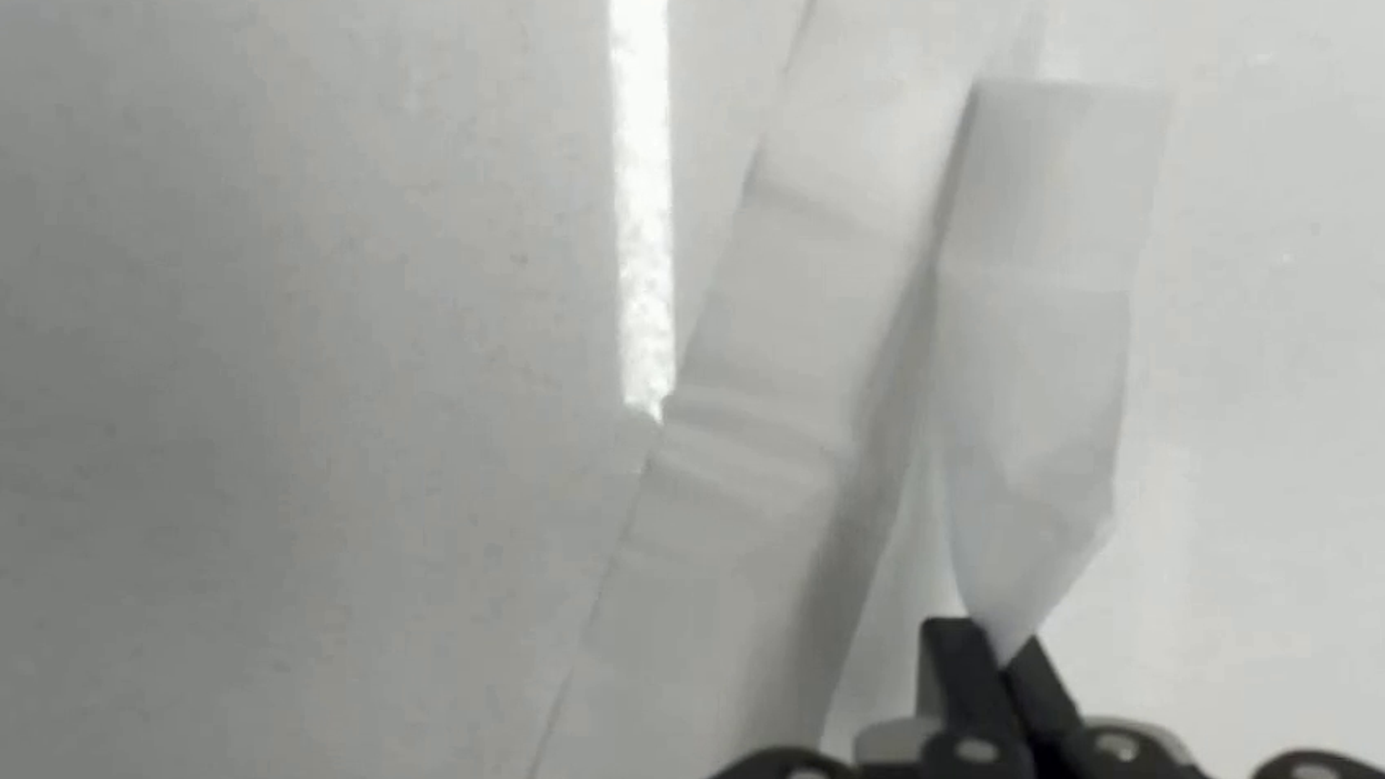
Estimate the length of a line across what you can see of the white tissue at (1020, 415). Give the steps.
True size ≈ 8.1 cm
Edge pixels: (989, 635), (1067, 84)
Size in pixels = √((1067 - 989)² + (635 - 84)²) = 556 px
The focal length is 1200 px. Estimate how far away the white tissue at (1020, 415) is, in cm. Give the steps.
Distance from the camera = focal length × true size / size in pixels = 1200 × 8.1 / 556 = 17.5 cm
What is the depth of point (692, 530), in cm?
17.2
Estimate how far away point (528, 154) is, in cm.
14.7
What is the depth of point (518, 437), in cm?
15.8
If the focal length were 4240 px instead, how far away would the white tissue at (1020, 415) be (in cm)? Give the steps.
Distance from the camera = focal length × true size / size in pixels = 4240 × 8.1 / 556 = 61.8 cm
